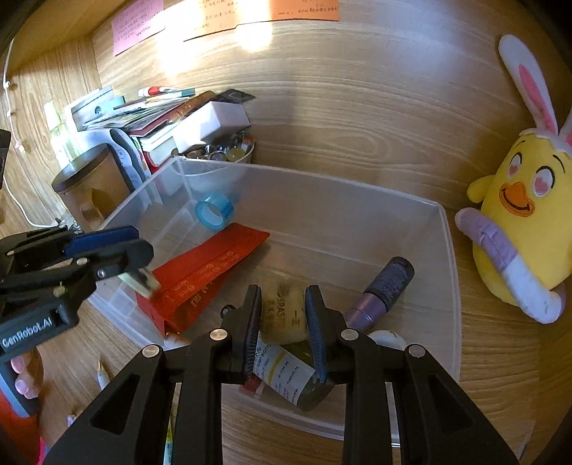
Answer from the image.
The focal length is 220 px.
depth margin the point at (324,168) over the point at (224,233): 6.5 cm
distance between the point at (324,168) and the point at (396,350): 25.2 cm
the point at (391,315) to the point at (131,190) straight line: 33.5 cm
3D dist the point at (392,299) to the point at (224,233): 16.6 cm
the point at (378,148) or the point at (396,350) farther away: the point at (378,148)
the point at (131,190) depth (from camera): 24.9 cm
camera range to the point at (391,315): 15.6 cm
